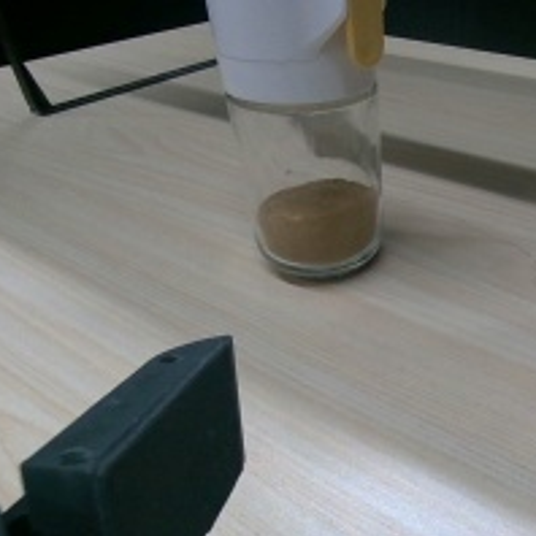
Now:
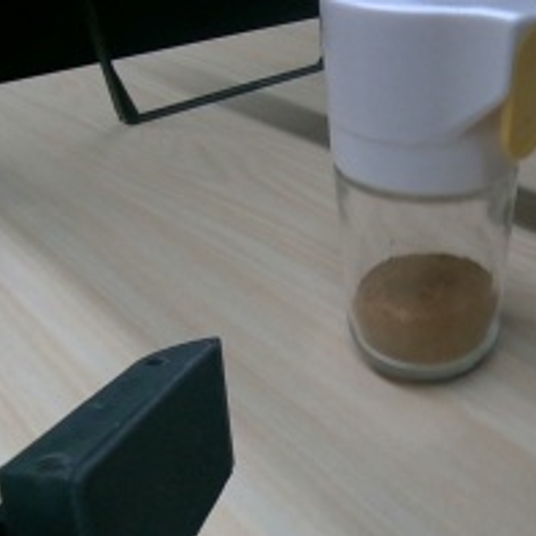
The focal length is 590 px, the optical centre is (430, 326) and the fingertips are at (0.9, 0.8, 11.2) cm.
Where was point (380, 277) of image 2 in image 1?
[279, 198]
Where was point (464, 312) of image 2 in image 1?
[347, 210]
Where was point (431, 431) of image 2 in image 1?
[330, 314]
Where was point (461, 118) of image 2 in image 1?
[317, 35]
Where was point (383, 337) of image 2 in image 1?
[282, 241]
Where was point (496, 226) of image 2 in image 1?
[363, 134]
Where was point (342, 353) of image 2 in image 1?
[253, 268]
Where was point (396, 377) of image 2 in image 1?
[298, 279]
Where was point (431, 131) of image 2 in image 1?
[295, 47]
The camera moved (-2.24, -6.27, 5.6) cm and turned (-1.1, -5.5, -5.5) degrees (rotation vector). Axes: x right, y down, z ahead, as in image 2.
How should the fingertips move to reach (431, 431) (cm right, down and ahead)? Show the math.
Same point in image 1: (330, 314)
Lens distortion: small
With the camera's turn undone = (330, 314) rotated by (1.1, 5.5, 5.5) degrees = (389, 296)
Parallax in y = 296 - 431 = -135 px
Pixels from centre = 296 - 326 = -30 px
Depth = (focal length · move down - pixels from centre · move ahead) / parallax = (590 · (-6.27) - (-30) · 5.6) / (-135) = (-3699.3 - (-168)) / (-135) = -3531.3 / (-135) = 26.2 cm
Right of the camera = (x - centre x) · depth / focal length = (431 - 430) · 26.2 / 590 = 0.0 cm
Down from the camera = (y - centre y) · depth / focal length = (431 - 326) · 26.2 / 590 = 4.7 cm
Offset = (right, down, depth) - fingertips = (0.0, 4.7, 26.2) - (0.9, 0.8, 11.2) = (-0.9, 3.9, 15.0) cm
If I closed now, would that point be between the fingertips? no
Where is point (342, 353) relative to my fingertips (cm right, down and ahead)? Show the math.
Same point in image 1: (253, 268)
Lens distortion: small
With the camera's turn undone = (253, 268) rotated by (1.1, 5.5, 5.5) degrees = (319, 244)
Parallax in y = 244 - 353 = -109 px
Pixels from centre = 244 - 326 = -82 px
Depth = (focal length · move down - pixels from centre · move ahead) / parallax = (590 · (-6.27) - (-82) · 5.6) / (-109) = (-3699.3 - (-459.2)) / (-109) = -3240.1 / (-109) = 29.7 cm
Right of the camera = (x - centre x) · depth / focal length = (342 - 430) · 29.7 / 590 = -4.4 cm
Down from the camera = (y - centre y) · depth / focal length = (353 - 326) · 29.7 / 590 = 1.4 cm
Offset = (right, down, depth) - fingertips = (-4.4, 1.4, 29.7) - (0.9, 0.8, 11.2) = (-5.3, 0.6, 18.5) cm
If I closed now, would that point be between the fingertips? no
